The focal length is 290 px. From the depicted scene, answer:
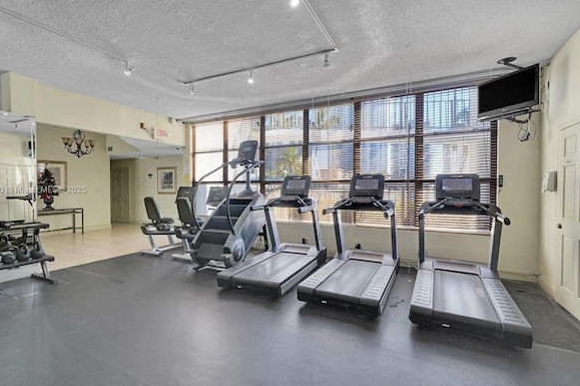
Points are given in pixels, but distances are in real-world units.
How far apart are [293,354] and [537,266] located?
4070mm

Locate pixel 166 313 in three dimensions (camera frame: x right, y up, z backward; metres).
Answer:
(-1.38, -1.34, -3.24)

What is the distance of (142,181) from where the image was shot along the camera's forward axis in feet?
33.1

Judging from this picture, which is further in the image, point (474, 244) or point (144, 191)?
point (144, 191)

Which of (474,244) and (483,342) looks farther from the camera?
(474,244)

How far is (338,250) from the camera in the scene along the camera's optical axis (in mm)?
4967

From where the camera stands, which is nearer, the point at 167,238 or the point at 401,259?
the point at 401,259

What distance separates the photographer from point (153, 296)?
3726mm

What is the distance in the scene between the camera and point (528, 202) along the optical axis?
4485mm

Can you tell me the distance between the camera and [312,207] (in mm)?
5088

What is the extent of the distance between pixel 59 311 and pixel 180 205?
2.39 meters

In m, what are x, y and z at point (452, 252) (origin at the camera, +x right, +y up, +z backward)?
(2.67, -0.97, -4.98)

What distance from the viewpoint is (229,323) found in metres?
3.03

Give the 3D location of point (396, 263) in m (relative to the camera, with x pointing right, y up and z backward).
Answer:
(1.58, -1.05, -4.47)

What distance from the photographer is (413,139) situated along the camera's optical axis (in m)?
5.32

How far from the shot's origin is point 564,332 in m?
2.98

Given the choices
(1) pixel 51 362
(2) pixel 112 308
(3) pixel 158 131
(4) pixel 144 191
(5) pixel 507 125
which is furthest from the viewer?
(4) pixel 144 191

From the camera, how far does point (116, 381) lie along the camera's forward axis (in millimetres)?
2080

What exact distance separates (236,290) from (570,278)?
12.8 ft

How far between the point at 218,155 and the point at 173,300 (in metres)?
4.52

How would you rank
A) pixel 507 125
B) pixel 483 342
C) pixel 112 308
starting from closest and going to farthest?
1. pixel 483 342
2. pixel 112 308
3. pixel 507 125

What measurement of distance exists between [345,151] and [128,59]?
4005mm

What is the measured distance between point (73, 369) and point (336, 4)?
392 cm
